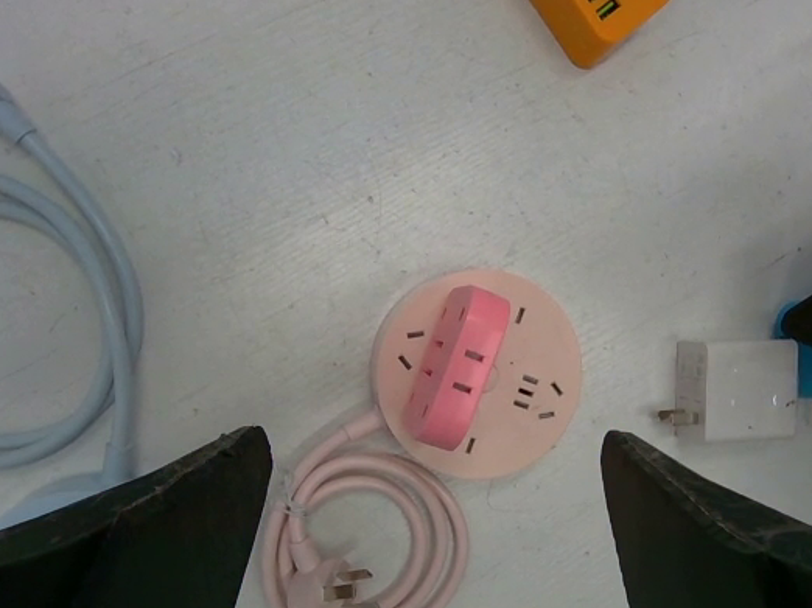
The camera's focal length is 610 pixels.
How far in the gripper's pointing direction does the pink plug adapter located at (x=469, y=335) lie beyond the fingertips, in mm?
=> 73 mm.
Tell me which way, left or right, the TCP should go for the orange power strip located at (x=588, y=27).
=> Right.
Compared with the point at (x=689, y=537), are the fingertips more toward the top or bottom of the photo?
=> Top.
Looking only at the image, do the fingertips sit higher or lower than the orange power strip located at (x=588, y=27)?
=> Lower.
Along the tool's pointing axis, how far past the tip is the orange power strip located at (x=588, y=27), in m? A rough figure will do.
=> 0.23 m.
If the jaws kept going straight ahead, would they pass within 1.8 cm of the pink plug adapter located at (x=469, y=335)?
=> No.
